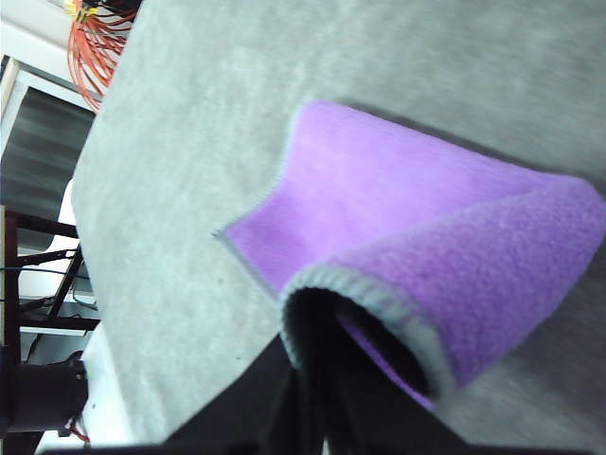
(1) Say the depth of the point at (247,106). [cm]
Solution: 32.8
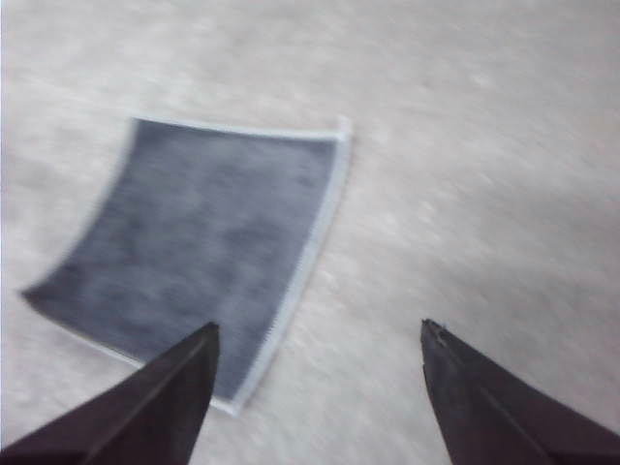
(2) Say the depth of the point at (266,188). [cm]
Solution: 38.2
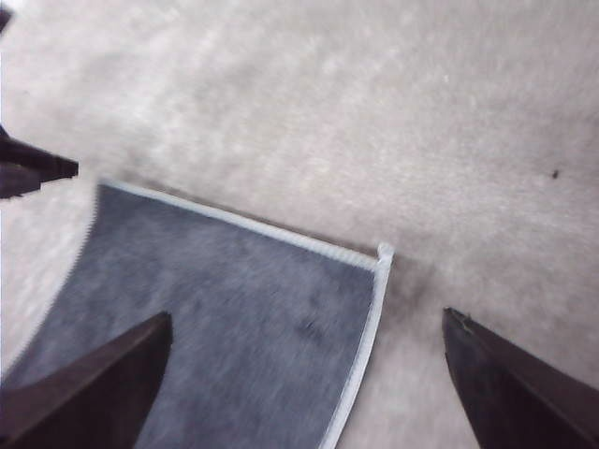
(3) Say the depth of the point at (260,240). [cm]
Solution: 25.1
